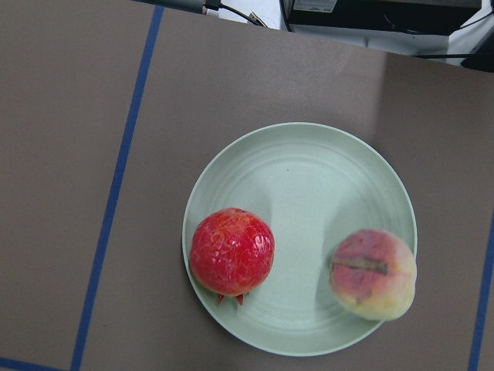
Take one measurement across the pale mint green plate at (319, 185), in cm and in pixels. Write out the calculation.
Physical span ~ 22.8 cm
Opposite edges: (246, 341), (346, 133)
Apparent span = sqrt((346 - 246)**2 + (341 - 133)**2) = 231 px
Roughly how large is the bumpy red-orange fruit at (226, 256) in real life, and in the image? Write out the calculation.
Physical span ~ 7.7 cm
Opposite edges: (201, 283), (262, 220)
Apparent span = sqrt((262 - 201)**2 + (283 - 220)**2) = 88 px
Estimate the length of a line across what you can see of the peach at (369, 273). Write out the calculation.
Physical span ~ 7.5 cm
Opposite edges: (331, 270), (415, 278)
Apparent span = sqrt((415 - 331)**2 + (278 - 270)**2) = 84 px
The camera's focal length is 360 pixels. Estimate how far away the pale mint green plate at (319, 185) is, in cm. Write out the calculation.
Depth = focal length * physical span / apparent span = 360 * 22.8 / 231 = 35.5 cm
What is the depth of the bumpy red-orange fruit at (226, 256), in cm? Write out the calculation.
Depth = focal length * physical span / apparent span = 360 * 7.7 / 88 = 31.5 cm
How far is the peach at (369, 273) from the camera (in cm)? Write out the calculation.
Depth = focal length * physical span / apparent span = 360 * 7.5 / 84 = 32.1 cm
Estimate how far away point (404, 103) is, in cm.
38.9
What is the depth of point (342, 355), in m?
0.37
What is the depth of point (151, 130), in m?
0.38
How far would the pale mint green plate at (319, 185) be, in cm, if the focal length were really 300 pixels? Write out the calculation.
Depth = focal length * physical span / apparent span = 300 * 22.8 / 231 = 29.6 cm
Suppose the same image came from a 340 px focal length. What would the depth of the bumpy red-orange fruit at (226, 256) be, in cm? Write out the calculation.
Depth = focal length * physical span / apparent span = 340 * 7.7 / 88 = 29.8 cm
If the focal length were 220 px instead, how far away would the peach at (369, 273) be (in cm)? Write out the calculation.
Depth = focal length * physical span / apparent span = 220 * 7.5 / 84 = 19.6 cm
